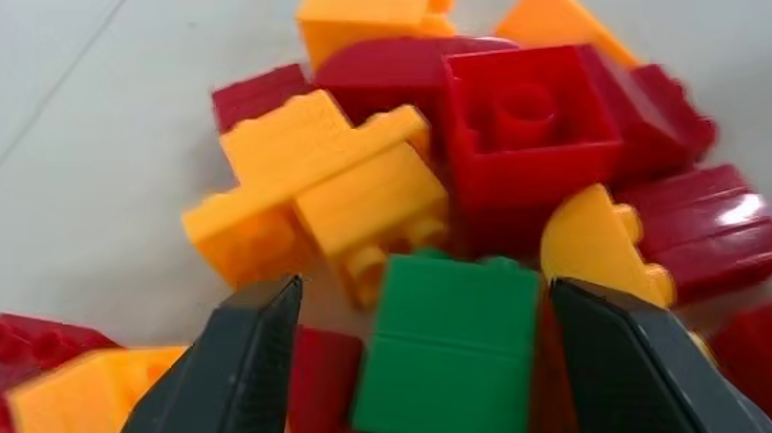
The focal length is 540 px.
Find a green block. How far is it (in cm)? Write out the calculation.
Pixel: (449, 356)
Edge pixels: (371, 335), (532, 365)
Apparent size = sqrt((532 - 371)^2 + (365 - 335)^2) = 164 px
Actual size: about 3.2 cm
Depth = focal length * actual size / apparent size = 540 * 3.2 / 164 = 10.5 cm
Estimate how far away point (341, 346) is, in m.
0.119
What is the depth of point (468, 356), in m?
0.104
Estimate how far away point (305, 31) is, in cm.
16.4
